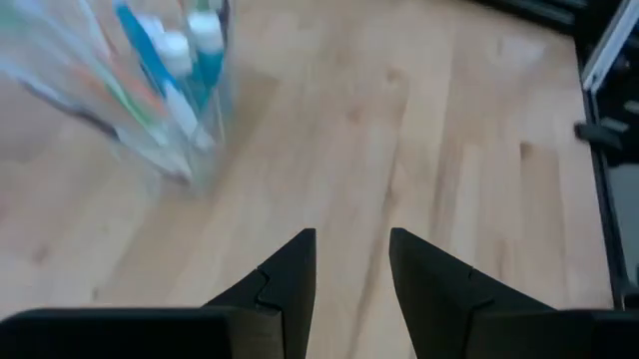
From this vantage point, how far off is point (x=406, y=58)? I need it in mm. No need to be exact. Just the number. 408
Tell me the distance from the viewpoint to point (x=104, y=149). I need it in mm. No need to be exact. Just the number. 282
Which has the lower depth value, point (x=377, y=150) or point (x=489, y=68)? point (x=377, y=150)
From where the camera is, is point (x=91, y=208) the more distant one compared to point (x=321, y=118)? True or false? false
